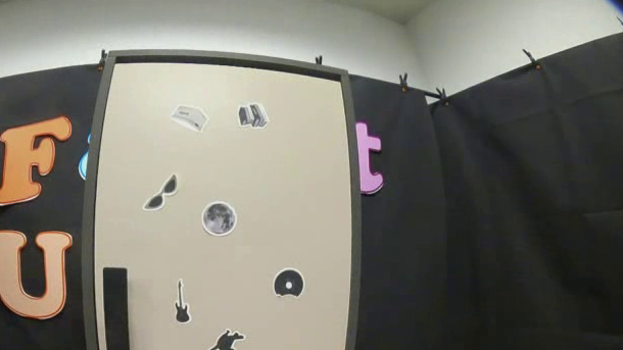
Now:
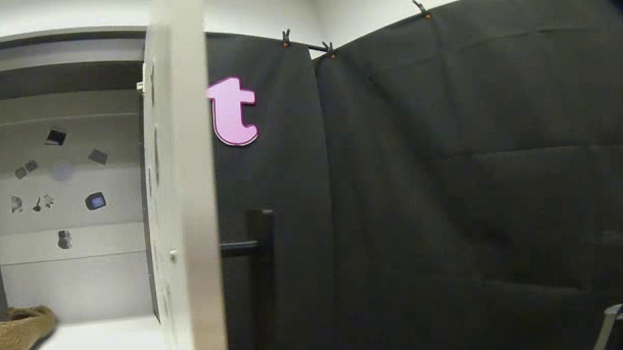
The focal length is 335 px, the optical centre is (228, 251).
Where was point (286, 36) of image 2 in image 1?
[404, 80]
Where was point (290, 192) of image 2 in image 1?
[411, 243]
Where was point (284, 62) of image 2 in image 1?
[404, 109]
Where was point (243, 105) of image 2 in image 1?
[371, 152]
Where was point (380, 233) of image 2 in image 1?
[491, 289]
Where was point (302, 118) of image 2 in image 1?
[423, 168]
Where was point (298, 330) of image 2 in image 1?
out of view
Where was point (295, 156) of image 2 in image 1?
[417, 207]
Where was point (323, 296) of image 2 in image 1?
out of view
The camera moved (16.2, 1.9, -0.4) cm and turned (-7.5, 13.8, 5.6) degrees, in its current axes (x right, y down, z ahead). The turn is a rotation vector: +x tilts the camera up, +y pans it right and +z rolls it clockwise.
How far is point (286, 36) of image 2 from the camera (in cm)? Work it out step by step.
In image 1: (404, 80)
Lens distortion: too large to triangulate
Depth ≈ 134.7 cm
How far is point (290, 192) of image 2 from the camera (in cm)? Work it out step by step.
In image 1: (411, 243)
Lens distortion: too large to triangulate
Depth ≈ 133.7 cm
